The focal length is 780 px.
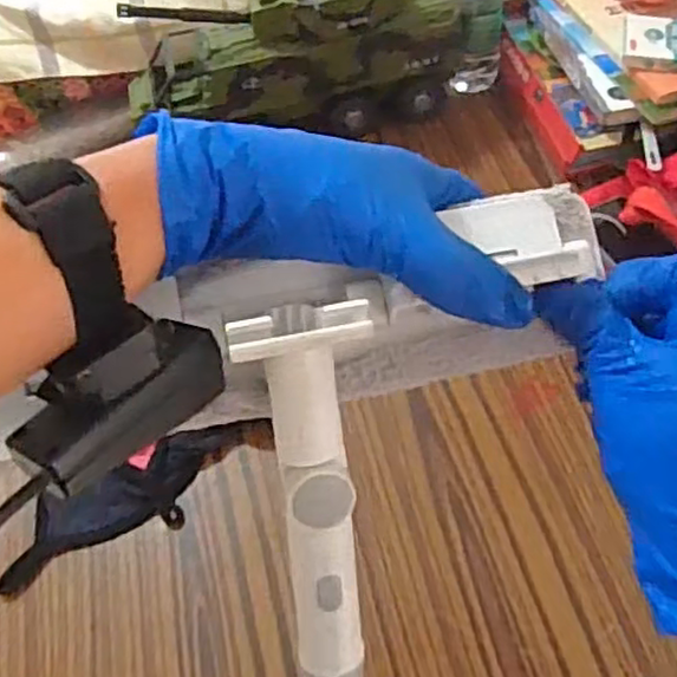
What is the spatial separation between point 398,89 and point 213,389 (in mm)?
643

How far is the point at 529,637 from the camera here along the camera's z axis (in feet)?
1.98

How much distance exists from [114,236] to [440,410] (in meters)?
0.48

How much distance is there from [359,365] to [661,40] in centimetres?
64.4

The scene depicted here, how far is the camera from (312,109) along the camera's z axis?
845 mm

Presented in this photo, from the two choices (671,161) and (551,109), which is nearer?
(671,161)

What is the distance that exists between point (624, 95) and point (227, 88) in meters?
0.42

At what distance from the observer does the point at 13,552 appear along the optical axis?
0.68m

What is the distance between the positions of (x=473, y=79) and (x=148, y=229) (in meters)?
0.77

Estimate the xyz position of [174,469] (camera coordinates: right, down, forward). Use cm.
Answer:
(-13.6, 10.4, 68.2)

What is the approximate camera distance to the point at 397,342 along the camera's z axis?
32.1cm

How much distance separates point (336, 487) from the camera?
1.010 ft

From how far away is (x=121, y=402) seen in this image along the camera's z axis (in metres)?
0.26

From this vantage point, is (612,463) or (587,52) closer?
(612,463)

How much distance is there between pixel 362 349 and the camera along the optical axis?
320 mm

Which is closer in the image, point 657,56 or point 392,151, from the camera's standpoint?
point 392,151

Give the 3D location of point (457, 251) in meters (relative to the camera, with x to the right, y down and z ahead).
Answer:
(0.045, -0.034, 0.292)

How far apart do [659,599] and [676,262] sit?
126mm

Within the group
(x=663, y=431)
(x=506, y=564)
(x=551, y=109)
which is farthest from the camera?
(x=551, y=109)

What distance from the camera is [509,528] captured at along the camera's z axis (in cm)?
64.6

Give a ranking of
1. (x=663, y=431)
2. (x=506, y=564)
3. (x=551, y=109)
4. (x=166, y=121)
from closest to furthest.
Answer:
(x=166, y=121)
(x=663, y=431)
(x=506, y=564)
(x=551, y=109)

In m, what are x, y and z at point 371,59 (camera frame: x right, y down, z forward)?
(0.036, -0.302, 0.808)

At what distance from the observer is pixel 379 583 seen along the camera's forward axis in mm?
638
